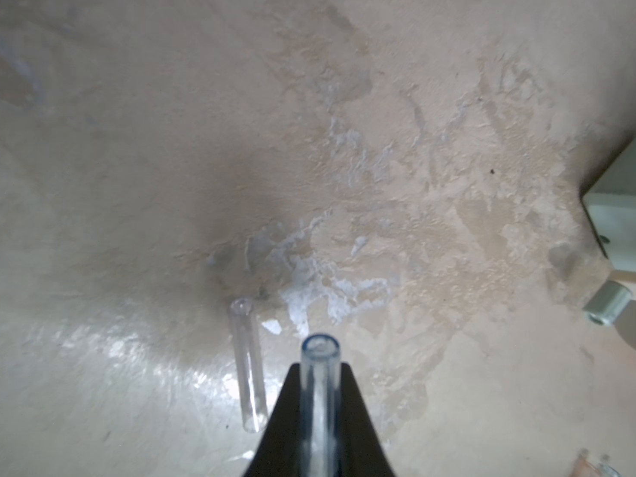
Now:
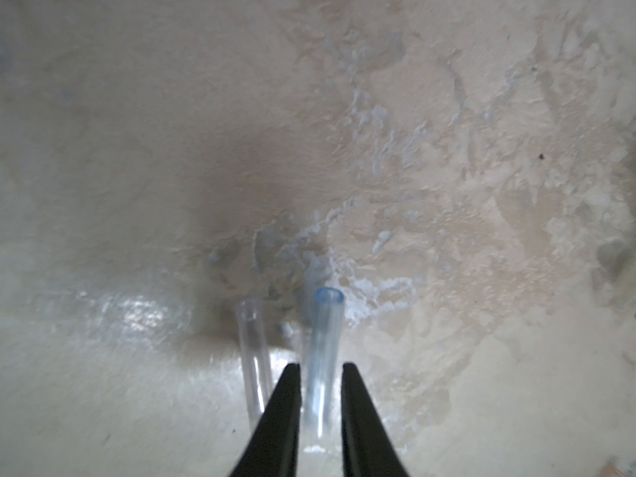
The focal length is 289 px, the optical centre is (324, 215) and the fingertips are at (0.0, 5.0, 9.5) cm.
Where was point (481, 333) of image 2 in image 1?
[451, 329]
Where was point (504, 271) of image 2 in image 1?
[468, 271]
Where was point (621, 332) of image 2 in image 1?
[577, 327]
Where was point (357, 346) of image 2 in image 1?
[341, 342]
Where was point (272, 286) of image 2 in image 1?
[263, 287]
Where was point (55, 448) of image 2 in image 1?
[58, 445]
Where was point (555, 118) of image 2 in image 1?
[501, 139]
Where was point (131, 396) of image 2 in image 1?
[132, 393]
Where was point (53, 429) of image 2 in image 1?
[57, 426]
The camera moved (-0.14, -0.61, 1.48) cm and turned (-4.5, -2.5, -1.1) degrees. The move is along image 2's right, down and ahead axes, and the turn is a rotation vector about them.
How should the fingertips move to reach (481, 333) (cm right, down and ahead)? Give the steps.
In image 1: (451, 329)
Lens distortion: small
With the camera's turn undone = (451, 329) rotated by (4.5, 2.5, 1.1) degrees = (461, 308)
Disparity in y = 308 - 333 = -25 px
Pixels from centre = 308 - 215 = 93 px
Depth = (focal length * move down - pixels from centre * move ahead) / disparity = (289 * (-0.61) - 93 * 1.48) / (-25) = (-176.29 - 137.64) / (-25) = -313.93 / (-25) = 12.6 cm
Right of the camera ≈ 6.9 cm
Down from the camera ≈ 4.8 cm
Offset = (right, down, depth) - fingertips = (6.9, 4.8, 12.6) - (0.0, 5.0, 9.5) = (6.9, -0.2, 3.1) cm
Between the fingers? no
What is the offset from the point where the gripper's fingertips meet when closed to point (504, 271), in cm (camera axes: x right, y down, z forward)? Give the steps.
In image 1: (468, 271)
Lens distortion: small
With the camera's turn undone = (468, 271) rotated by (4.5, 2.5, 1.1) degrees = (481, 252)
Disparity in x = 481 - 504 = -23 px
Pixels from centre = 481 - 324 = 157 px
Depth = (focal length * move right - pixels from centre * move ahead) / disparity = (289 * (-0.14) - 157 * 1.48) / (-23) = (-40.46 - 232.36) / (-23) = -272.82 / (-23) = 11.9 cm
Right of the camera ≈ 7.5 cm
Down from the camera ≈ 2.1 cm
Offset = (right, down, depth) - fingertips = (7.5, 2.1, 11.9) - (0.0, 5.0, 9.5) = (7.5, -2.9, 2.4) cm
Between the fingers? no
